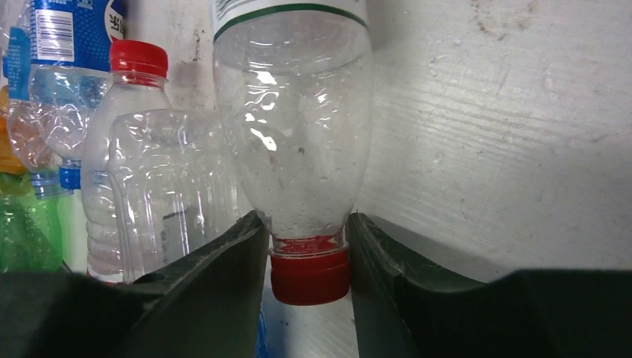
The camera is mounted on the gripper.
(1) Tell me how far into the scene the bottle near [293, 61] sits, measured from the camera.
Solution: 11.4 centimeters
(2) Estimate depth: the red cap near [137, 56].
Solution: 18.8 centimeters
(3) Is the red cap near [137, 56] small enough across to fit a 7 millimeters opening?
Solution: no
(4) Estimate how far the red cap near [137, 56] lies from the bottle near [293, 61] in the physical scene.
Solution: 12.5 centimeters
